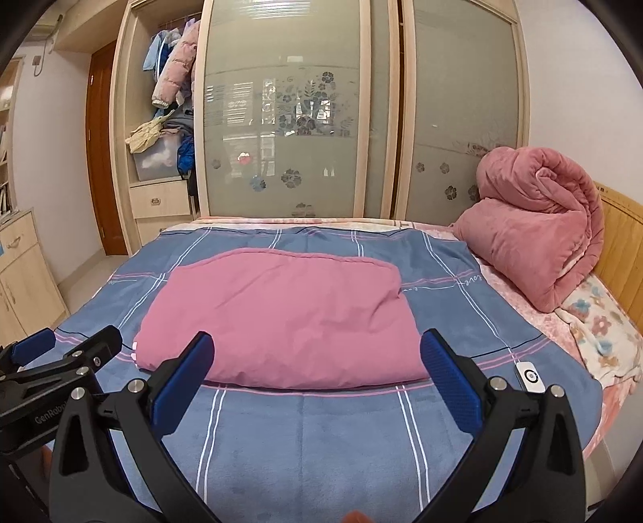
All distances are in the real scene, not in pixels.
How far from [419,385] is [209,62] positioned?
1324 millimetres

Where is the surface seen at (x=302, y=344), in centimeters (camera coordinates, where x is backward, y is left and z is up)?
(-37.1, 2.5, -12.8)

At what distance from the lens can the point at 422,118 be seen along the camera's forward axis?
912mm

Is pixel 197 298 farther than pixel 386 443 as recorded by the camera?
Yes

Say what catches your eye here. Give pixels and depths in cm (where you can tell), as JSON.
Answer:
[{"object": "wooden headboard", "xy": [623, 237]}, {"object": "small white remote", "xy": [530, 377]}, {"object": "blanket", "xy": [305, 446], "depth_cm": 26.8}, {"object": "rolled pink quilt", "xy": [538, 225]}, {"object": "sliding-door wardrobe", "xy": [321, 120], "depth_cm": 93.0}]

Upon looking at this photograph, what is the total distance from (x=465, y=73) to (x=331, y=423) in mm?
1420

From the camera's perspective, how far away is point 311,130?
951mm

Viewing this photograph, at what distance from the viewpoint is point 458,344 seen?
436mm

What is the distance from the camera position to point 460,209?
44.47 inches

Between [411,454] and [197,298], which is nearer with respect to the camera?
[411,454]

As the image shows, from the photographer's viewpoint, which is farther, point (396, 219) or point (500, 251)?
point (396, 219)

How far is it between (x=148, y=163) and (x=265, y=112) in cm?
69.8

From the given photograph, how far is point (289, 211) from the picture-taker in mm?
1128

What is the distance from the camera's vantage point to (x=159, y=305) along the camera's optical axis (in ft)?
1.373

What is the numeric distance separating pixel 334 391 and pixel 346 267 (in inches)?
10.61

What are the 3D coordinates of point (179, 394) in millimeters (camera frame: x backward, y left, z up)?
(-72, 52, -49)

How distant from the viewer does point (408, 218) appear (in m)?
1.161

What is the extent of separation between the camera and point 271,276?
0.486 metres
